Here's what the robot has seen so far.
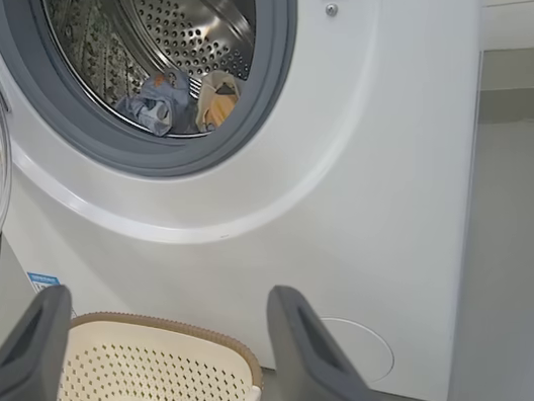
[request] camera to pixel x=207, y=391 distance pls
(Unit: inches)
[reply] 21.7
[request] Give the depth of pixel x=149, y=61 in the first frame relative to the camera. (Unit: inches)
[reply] 27.3
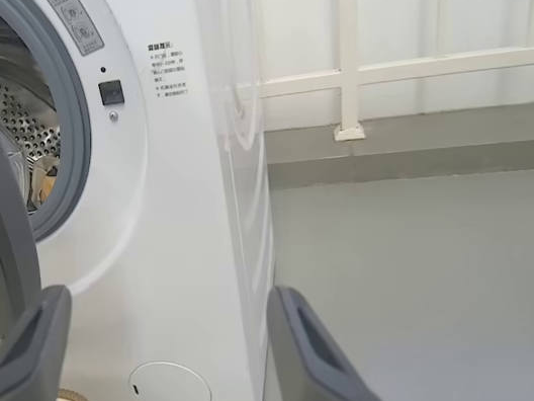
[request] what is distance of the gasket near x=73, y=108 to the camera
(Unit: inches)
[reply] 17.1
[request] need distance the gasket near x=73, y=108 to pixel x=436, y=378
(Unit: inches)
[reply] 22.0
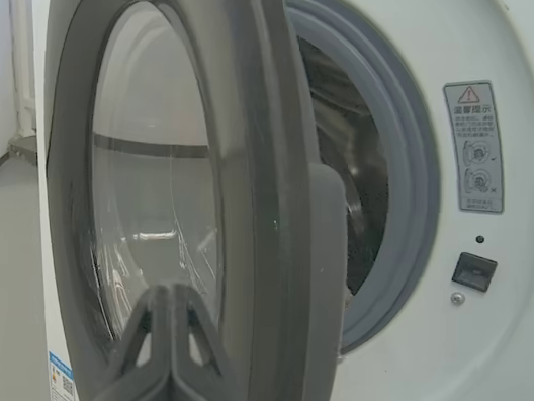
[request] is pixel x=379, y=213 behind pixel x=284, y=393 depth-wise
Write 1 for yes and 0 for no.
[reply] 1
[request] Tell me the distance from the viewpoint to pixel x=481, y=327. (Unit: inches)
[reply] 13.5
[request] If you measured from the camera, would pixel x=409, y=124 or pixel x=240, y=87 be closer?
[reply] pixel x=240, y=87
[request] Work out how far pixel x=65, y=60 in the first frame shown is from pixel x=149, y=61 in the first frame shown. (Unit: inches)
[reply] 6.8
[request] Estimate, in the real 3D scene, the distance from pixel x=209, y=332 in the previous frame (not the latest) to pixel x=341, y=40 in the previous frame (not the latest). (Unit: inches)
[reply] 30.5
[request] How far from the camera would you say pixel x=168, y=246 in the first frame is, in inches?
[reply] 21.4
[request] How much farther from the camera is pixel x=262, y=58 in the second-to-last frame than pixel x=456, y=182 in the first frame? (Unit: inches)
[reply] 29.0
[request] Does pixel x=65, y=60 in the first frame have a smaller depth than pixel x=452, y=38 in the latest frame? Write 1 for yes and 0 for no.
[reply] 0
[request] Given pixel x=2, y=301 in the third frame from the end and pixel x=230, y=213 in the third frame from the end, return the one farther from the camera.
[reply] pixel x=2, y=301 in the third frame from the end
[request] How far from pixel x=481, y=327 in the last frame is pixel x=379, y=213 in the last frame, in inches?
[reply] 3.7
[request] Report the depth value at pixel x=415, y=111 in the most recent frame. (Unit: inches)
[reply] 13.3
